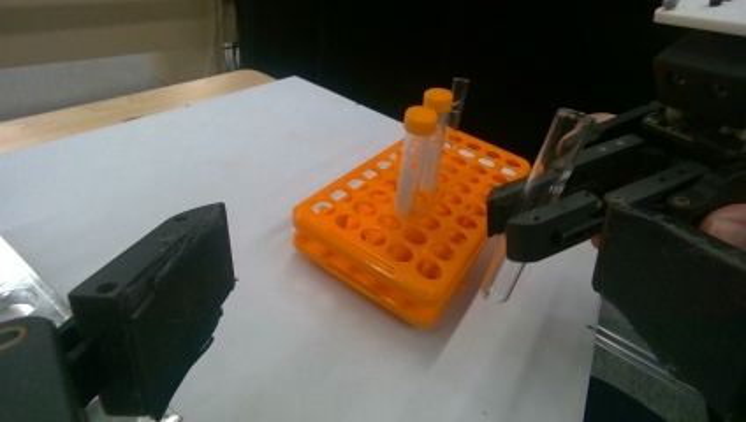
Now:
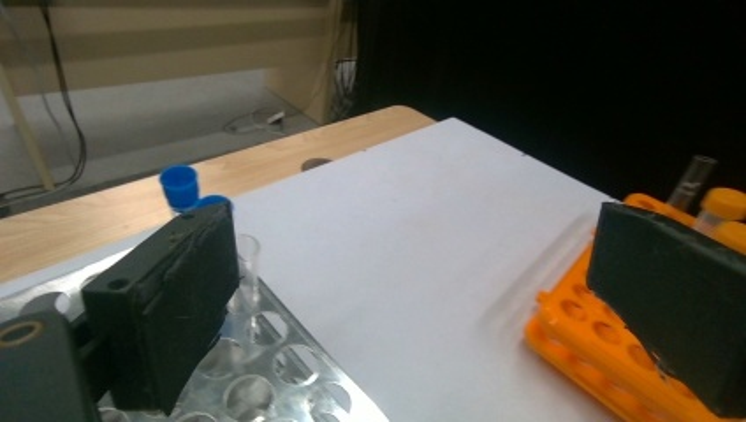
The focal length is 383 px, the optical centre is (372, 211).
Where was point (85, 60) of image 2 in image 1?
out of view
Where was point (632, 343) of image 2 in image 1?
[370, 226]
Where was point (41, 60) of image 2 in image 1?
out of view
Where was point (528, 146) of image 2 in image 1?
hidden
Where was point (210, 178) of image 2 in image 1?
[5, 138]
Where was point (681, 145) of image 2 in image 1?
[529, 100]
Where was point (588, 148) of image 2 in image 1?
hidden
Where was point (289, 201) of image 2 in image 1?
[84, 151]
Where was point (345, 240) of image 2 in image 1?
[139, 181]
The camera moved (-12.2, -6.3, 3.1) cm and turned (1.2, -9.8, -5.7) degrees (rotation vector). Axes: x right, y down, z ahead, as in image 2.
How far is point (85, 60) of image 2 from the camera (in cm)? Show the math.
In image 1: out of view, so can't triangulate
Depth by eye ≈ 119.2 cm
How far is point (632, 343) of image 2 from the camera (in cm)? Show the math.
In image 1: (370, 226)
Lens distortion: small
Without the rotation = (370, 226) rotated by (-1.2, 9.8, 5.7) degrees = (434, 237)
Disparity in x = 434 - 632 = -198 px
Pixels from centre = 434 - 372 = 62 px
Depth = (focal length * move right - pixels from centre * move ahead) / disparity = (383 * (-12.2) - 62 * 3.1) / (-198) = (-4672.6 - 192.2) / (-198) = -4864.8 / (-198) = 24.6 cm
